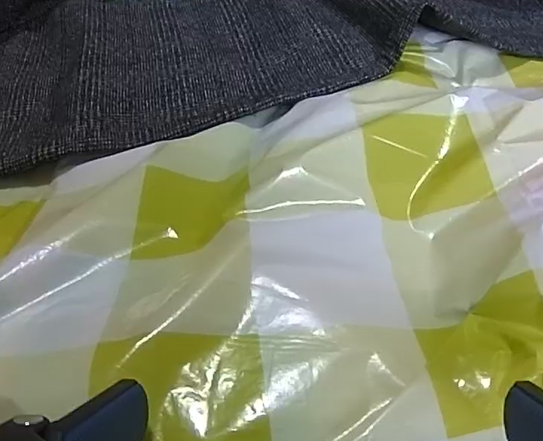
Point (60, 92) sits 32.7 centimetres from the camera.
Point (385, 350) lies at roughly 17.8 centimetres from the camera.
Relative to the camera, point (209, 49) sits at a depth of 36.1 centimetres.
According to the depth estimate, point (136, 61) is 34.9 centimetres from the camera.
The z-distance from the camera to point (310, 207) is 22.4 centimetres.
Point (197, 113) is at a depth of 31.6 centimetres.
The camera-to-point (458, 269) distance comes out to 20.6 centimetres.
